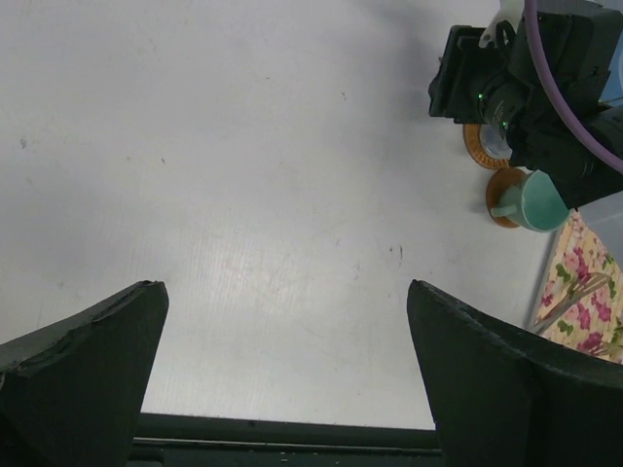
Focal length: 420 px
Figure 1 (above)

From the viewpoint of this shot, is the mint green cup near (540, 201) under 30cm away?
No.
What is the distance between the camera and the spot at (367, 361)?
55.2cm, roughly.
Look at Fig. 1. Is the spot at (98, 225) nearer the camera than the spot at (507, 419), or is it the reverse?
The spot at (507, 419) is closer to the camera.
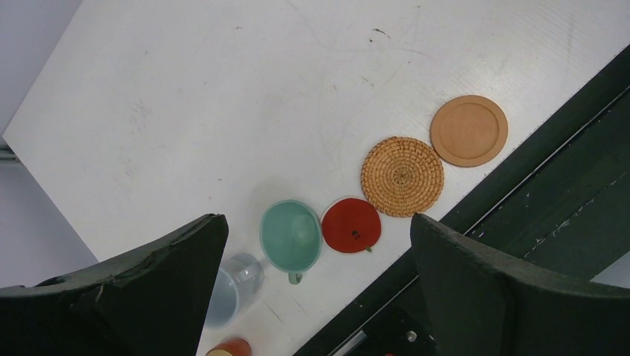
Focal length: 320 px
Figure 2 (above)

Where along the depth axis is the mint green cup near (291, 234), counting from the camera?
47.2cm.
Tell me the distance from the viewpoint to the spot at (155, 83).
About 54.1cm from the camera.
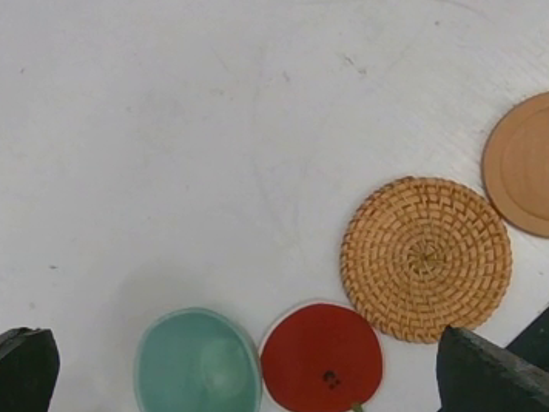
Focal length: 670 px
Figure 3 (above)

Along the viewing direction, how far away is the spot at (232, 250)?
Its depth is about 47.7cm.
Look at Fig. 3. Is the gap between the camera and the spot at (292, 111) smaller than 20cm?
No.
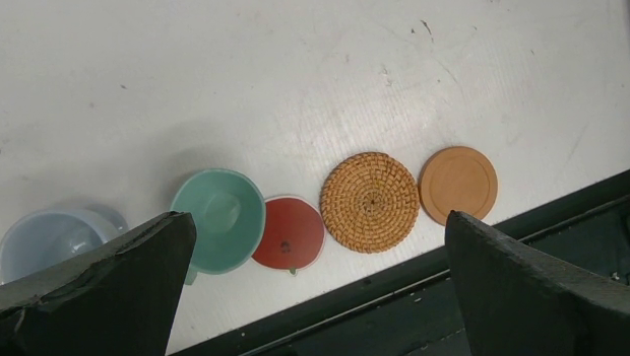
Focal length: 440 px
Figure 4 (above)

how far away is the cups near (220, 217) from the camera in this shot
Somewhere near 45.8cm.
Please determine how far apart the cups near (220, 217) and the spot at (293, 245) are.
I get 8.3cm.
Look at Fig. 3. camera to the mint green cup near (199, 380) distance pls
Approximately 46.6cm.
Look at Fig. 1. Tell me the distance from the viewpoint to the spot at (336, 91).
53.0cm or so.
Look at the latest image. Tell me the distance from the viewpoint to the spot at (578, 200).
51.4cm, roughly.
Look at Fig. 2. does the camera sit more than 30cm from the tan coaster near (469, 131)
Yes.
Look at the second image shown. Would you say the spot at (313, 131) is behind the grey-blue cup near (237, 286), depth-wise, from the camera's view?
Yes.
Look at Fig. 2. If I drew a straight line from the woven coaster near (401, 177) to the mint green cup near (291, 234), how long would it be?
Roughly 17.5cm in a straight line.
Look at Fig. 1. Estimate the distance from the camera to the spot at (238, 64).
48.2cm or so.
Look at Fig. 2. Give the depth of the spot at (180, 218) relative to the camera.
I'd say 53.8cm.
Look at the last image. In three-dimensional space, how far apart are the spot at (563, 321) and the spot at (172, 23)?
About 44.9cm, straight-line.
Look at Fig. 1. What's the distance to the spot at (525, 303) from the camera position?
I'd say 65.8cm.
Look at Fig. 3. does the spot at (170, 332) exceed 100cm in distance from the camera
No.
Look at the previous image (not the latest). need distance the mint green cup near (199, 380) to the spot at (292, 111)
Approximately 19.9cm.
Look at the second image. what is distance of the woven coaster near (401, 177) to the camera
Somewhere near 42.7cm.
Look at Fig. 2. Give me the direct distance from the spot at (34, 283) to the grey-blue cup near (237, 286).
Roughly 41.8cm.
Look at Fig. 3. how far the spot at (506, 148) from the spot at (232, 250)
That's roughly 19.4cm.
